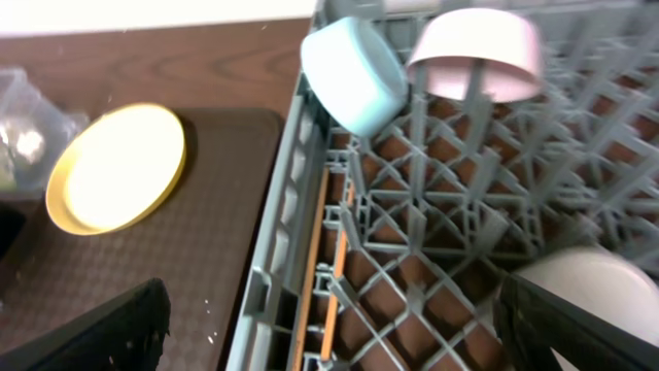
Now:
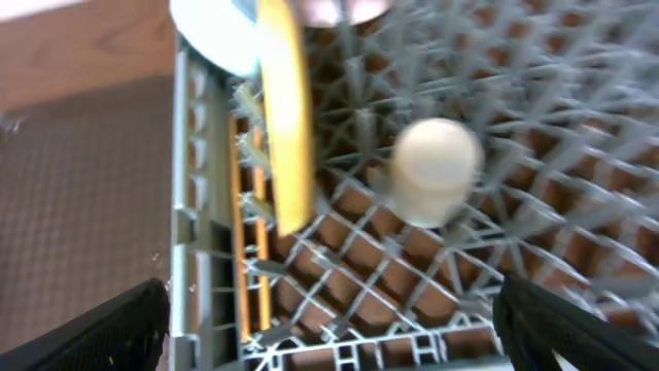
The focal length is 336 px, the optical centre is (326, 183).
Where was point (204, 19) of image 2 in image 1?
[335, 68]
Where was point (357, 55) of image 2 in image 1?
[481, 136]
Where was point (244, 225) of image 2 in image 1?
[313, 296]
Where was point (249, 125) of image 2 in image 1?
[344, 183]
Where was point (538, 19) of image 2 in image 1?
out of view
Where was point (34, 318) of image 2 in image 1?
hidden
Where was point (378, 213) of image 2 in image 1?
[476, 332]
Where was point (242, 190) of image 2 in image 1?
[319, 254]
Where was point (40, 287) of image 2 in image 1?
[88, 294]
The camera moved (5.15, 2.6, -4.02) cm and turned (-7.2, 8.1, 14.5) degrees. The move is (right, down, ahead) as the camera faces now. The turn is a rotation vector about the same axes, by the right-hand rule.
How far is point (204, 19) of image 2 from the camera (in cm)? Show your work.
In image 1: (335, 68)
Lens distortion: small
Corrected for the turn = (335, 68) rotated by (7.2, -8.1, -14.5) degrees = (250, 25)
Shift in x = 250 - 204 = 46 px
Pixels from centre = 250 - 326 = -76 px
Depth = (focal length · move right - pixels from centre · move ahead) / shift = (336 · 5.15 - (-76) · (-4.02)) / 46 = (1730.4 - 305.52) / 46 = 1424.88 / 46 = 31.0 cm
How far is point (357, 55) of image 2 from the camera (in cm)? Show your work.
In image 1: (481, 136)
Lens distortion: small
Corrected for the turn = (481, 136) rotated by (7.2, -8.1, -14.5) degrees = (410, 65)
Shift in x = 410 - 357 = 53 px
Pixels from centre = 410 - 326 = 84 px
Depth = (focal length · move right - pixels from centre · move ahead) / shift = (336 · 5.15 - 84 · (-4.02)) / 53 = (1730.4 - (-337.68)) / 53 = 2068.08 / 53 = 39.0 cm
